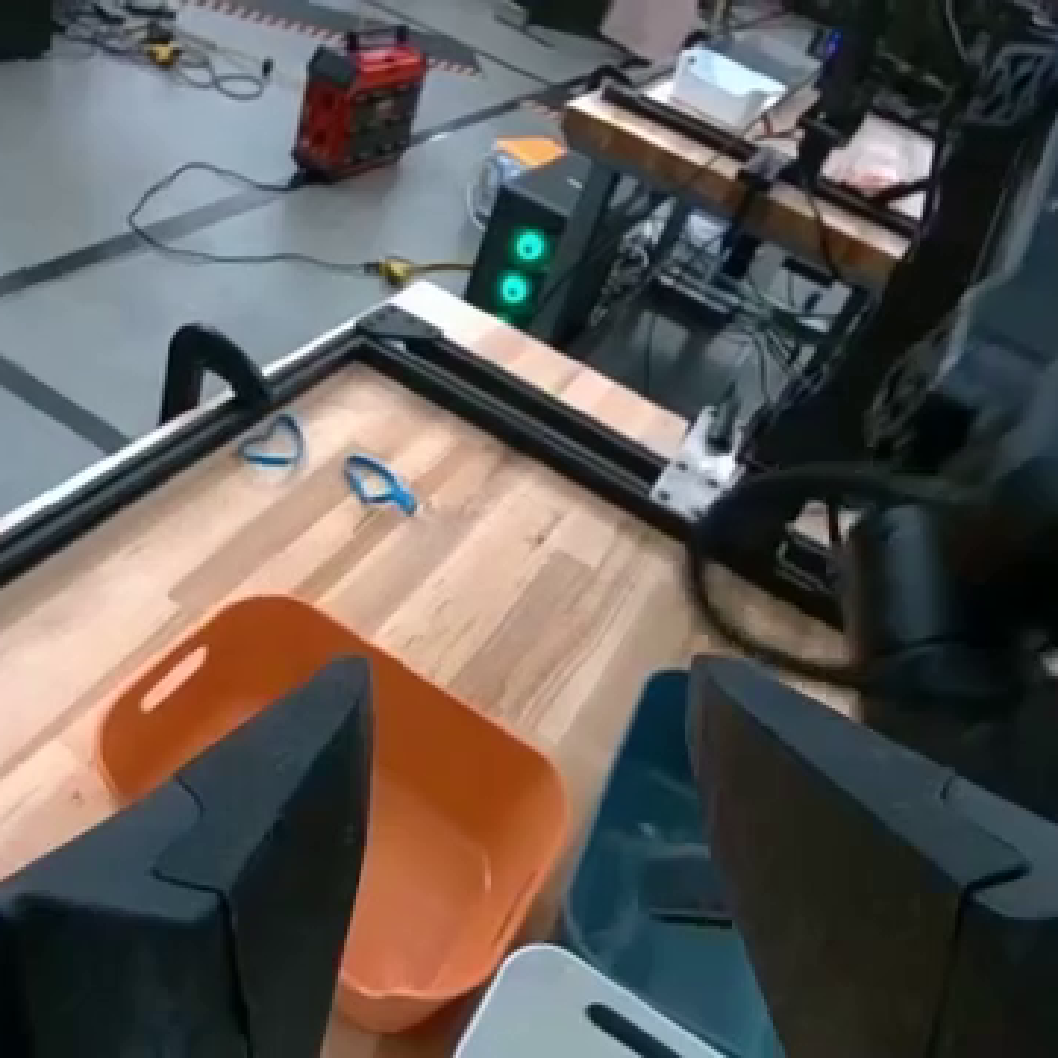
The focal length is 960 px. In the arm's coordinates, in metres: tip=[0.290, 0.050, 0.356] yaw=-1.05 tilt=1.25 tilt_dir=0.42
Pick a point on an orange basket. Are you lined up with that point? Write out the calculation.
Orange basket: pixel (465, 841)
Going straight down, the gripper lands: below the picture
Error right in the picture: about 0.096 m
Error up in the picture: about 0.224 m
Picture right, in the arm's axes = (cos(yaw), sin(yaw)) = (cos(-1.05), sin(-1.05)) = (0.498, -0.867)
Picture up, in the arm's axes = (-sin(yaw), cos(yaw)) = (0.867, 0.498)
Move = error right * picture right + error up * picture up = 0.096 * (0.498, -0.867) + 0.224 * (0.867, 0.498) = (0.242, 0.028) m
Goal = tip + move = (0.290, 0.050) + (0.242, 0.028) = (0.532, 0.078) m
Length of the move = sqrt(0.242^2 + 0.028^2) = 0.244 m
Lined up (within 0.02 m)? 0.244 >= 0.02, so no
